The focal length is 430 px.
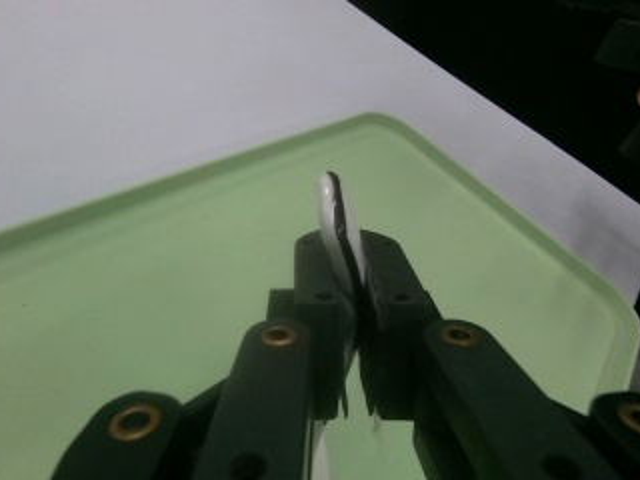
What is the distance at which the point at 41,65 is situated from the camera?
0.284m

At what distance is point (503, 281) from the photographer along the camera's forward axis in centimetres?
31.0

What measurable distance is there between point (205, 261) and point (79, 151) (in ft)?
0.344

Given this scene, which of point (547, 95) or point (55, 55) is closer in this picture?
point (55, 55)

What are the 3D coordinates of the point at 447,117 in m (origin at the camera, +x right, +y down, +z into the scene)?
(0.136, -0.132, 0.470)

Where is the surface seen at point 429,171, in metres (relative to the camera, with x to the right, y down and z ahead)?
(0.092, -0.059, 0.372)

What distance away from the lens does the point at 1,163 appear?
22.1 cm

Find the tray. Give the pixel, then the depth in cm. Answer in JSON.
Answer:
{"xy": [127, 301], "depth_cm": 19.5}

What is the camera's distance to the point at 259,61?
39.8cm

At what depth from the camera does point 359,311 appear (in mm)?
91

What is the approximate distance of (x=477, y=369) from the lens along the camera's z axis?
0.064 meters

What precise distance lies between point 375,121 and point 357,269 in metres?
0.313

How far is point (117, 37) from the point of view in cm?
34.0

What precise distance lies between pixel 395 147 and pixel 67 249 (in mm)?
271

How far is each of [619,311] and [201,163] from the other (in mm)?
320

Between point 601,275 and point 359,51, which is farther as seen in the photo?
point 359,51

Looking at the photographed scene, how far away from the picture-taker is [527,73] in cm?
89.1

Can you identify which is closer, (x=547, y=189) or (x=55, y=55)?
(x=55, y=55)
